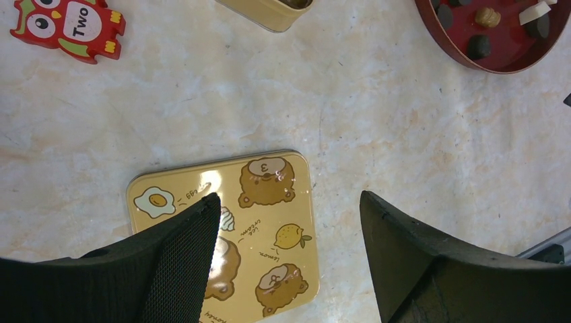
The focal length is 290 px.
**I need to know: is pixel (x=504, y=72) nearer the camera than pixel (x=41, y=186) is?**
nope

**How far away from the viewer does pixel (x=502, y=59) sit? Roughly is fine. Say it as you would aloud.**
forty-two centimetres

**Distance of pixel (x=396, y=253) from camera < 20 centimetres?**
yep

